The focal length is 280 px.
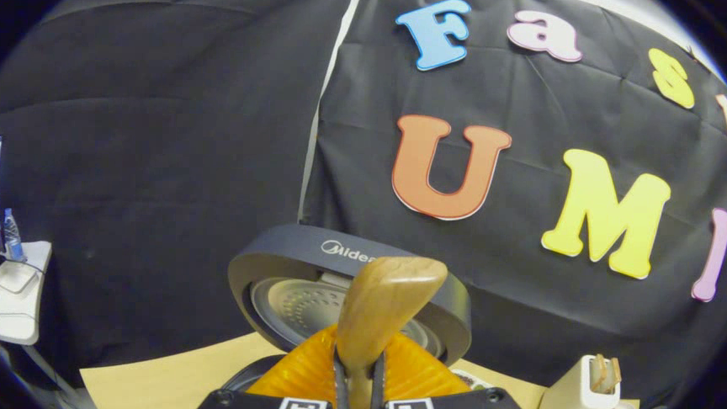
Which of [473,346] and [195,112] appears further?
[473,346]

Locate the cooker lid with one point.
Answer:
(283,257)

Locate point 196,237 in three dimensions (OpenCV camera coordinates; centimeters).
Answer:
(-48.2, 10.3, 67.1)

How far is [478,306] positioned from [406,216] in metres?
0.357

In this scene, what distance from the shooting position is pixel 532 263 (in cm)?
59.9

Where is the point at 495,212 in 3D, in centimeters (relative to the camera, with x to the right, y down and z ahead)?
(34.6, 2.0, 65.2)

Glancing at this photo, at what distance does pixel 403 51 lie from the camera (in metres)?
0.762

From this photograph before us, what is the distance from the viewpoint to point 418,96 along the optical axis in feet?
2.444

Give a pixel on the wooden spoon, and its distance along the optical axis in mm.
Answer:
(389, 303), 87 mm

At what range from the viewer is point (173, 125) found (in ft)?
1.821

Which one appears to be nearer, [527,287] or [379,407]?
[379,407]

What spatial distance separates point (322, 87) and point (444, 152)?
47.1cm

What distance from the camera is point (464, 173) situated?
2.274 feet

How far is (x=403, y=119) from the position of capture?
77.0 centimetres

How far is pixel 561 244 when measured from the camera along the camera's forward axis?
0.564 meters

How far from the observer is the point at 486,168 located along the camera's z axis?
0.663 metres

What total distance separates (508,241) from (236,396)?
2.346 feet

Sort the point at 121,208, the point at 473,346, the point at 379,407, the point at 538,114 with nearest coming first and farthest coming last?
1. the point at 379,407
2. the point at 121,208
3. the point at 538,114
4. the point at 473,346

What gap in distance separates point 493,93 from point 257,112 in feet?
2.224

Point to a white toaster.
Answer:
(580, 395)
